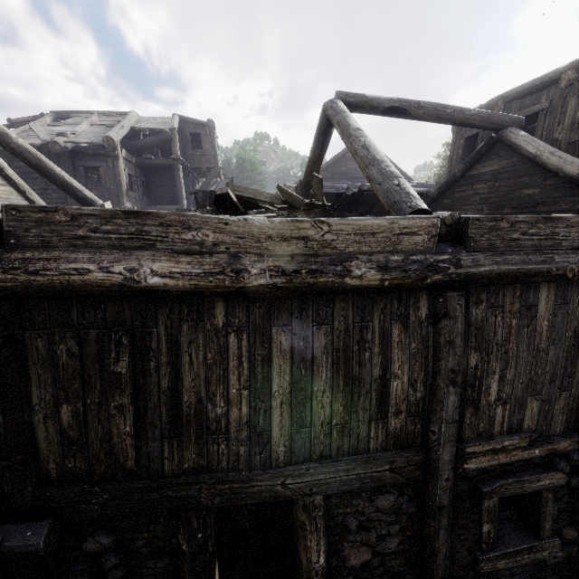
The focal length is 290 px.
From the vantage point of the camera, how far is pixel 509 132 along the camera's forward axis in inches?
297

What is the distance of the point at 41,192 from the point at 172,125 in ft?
25.1

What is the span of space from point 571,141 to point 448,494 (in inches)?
408

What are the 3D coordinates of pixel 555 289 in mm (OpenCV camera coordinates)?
(3360, 6, 3650)

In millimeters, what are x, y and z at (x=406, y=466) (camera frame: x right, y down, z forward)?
(1473, 2224, 3641)

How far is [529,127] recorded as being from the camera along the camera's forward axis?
13.2 m

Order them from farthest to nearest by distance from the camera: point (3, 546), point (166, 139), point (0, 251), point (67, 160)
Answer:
point (166, 139), point (67, 160), point (3, 546), point (0, 251)

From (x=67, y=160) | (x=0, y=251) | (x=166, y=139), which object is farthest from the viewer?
(x=166, y=139)

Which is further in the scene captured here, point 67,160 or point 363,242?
point 67,160

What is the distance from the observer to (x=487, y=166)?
27.2 ft

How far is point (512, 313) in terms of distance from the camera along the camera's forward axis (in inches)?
143

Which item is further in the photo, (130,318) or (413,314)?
(413,314)

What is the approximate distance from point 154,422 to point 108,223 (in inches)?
83.3

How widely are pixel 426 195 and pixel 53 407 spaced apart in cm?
1154

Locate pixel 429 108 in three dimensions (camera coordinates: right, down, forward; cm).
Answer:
(358, -465, 742)

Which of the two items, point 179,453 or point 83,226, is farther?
point 179,453

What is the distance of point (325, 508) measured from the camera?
3.62 metres

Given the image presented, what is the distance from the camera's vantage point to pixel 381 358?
3443 millimetres

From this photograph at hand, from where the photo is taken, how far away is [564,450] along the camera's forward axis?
4113mm

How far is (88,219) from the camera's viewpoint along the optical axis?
2699 millimetres

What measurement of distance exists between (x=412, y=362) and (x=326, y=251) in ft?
5.70

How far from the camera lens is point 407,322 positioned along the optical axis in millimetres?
3441

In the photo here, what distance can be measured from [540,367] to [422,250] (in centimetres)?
238
